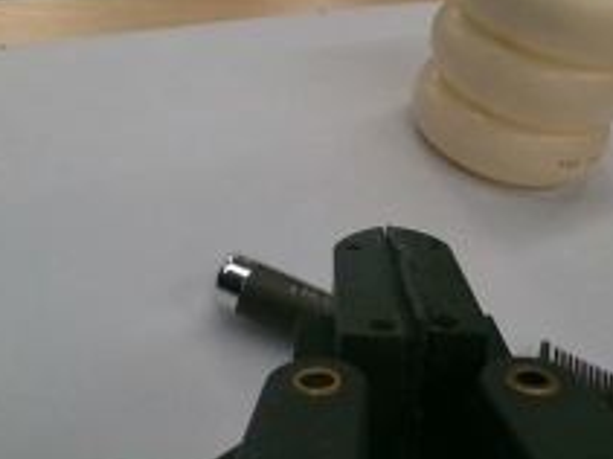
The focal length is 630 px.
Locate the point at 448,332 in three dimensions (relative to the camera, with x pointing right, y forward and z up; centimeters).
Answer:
(1.8, 7.8, -1.3)

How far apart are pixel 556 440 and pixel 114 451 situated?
5.69 inches

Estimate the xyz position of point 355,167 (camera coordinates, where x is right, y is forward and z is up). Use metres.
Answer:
(0.024, 0.303, 0.029)

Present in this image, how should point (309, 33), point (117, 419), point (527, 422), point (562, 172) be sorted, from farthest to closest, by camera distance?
point (309, 33)
point (562, 172)
point (117, 419)
point (527, 422)

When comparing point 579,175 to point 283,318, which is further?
point 579,175

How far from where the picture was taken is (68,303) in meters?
0.212

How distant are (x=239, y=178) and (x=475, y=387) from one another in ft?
0.711

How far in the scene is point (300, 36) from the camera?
15.74 inches

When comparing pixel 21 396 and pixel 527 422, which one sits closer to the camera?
pixel 527 422

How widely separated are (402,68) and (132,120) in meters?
0.173

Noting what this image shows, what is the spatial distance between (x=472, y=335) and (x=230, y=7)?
0.418 m

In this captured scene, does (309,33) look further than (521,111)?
Yes

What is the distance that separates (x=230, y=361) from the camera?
205 mm

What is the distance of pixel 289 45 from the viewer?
0.388 m

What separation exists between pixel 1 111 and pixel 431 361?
0.268 metres

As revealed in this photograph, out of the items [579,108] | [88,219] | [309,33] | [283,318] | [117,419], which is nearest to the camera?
[117,419]

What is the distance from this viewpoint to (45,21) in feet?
1.290

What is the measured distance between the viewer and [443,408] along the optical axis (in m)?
0.079

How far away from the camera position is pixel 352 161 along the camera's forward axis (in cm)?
30.5

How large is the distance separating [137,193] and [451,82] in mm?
152

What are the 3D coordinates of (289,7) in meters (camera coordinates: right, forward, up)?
(-0.012, 0.471, 0.161)

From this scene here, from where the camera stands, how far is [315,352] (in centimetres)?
8.6

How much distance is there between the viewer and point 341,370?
0.073m
